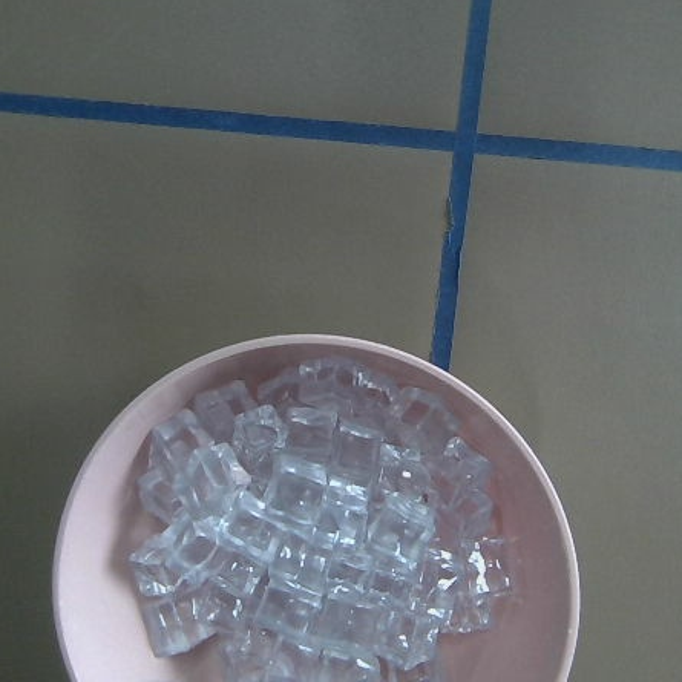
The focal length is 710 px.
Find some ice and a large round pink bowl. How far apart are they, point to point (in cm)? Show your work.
Ice: at (216, 406), depth ≈ 31.8 cm
Large round pink bowl: at (531, 644), depth ≈ 29.0 cm
Gap in the image plane ≈ 16.3 cm
Depth gap = 31.8 − 29.0 = 2.8 cm
Distance = √(gap in the image plane² + depth gap²) = √(16.3² + 2.8²) = 16.5 cm
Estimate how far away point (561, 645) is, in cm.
26.7
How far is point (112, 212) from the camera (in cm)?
36.9
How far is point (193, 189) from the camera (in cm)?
36.6
